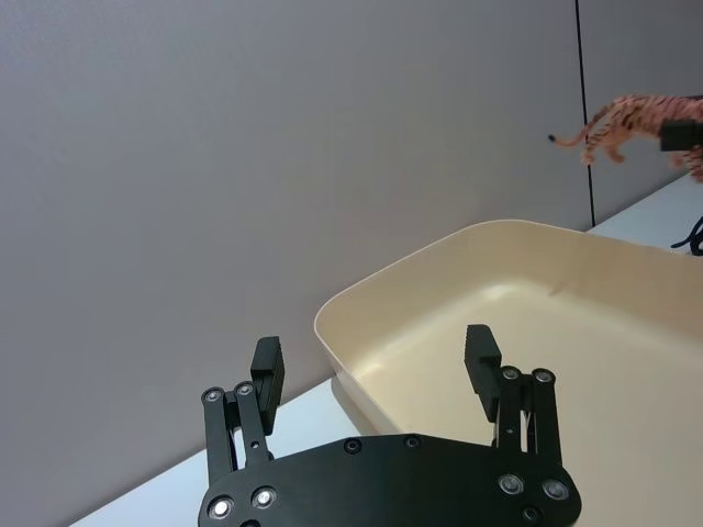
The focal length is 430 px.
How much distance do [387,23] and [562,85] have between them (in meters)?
0.237

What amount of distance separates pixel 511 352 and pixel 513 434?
25.8cm

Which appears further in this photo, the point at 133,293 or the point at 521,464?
the point at 133,293

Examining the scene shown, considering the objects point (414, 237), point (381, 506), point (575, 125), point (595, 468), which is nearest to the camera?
point (381, 506)

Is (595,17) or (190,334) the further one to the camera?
(595,17)

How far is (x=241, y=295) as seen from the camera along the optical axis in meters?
0.360

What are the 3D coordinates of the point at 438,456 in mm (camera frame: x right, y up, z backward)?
(23, -51, -115)

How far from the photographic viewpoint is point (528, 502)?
0.101 metres

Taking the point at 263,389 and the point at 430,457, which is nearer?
the point at 430,457

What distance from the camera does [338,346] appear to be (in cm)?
38.5

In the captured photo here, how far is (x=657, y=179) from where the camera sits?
0.609m

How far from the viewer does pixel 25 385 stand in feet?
0.981

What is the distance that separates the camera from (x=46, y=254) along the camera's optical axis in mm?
284

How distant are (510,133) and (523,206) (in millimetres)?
88

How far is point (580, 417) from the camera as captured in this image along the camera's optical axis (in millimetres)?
305

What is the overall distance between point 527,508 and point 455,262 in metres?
0.355

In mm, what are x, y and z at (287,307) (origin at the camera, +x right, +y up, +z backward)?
(-56, -38, -385)

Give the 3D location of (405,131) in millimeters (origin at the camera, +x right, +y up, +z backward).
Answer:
(50, 122, -393)

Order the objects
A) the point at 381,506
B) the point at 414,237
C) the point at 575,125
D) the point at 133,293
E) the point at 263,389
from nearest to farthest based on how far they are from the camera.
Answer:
the point at 381,506
the point at 263,389
the point at 133,293
the point at 414,237
the point at 575,125

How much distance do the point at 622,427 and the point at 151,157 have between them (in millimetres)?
374

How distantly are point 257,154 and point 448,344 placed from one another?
23.8 centimetres

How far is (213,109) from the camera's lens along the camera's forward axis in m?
0.309

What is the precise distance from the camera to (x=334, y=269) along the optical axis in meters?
0.398
